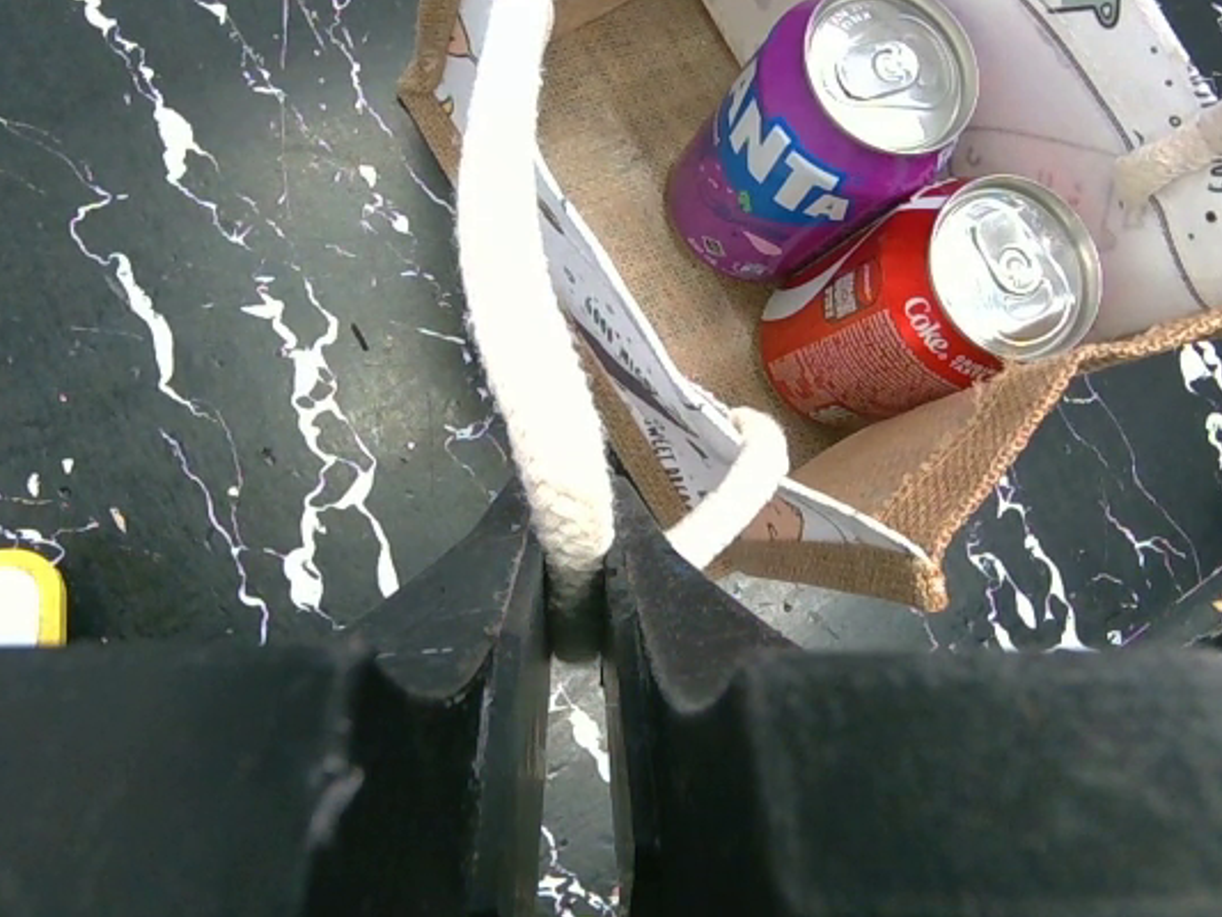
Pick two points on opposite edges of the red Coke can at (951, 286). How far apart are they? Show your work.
True size: about 11.9 cm
Endpoints: (762, 361), (1084, 234)
Apparent size = sqrt((1084 - 762)^2 + (361 - 234)^2) = 346 px
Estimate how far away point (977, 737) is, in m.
0.031
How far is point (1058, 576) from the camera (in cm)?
36.1
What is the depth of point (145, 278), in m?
0.308
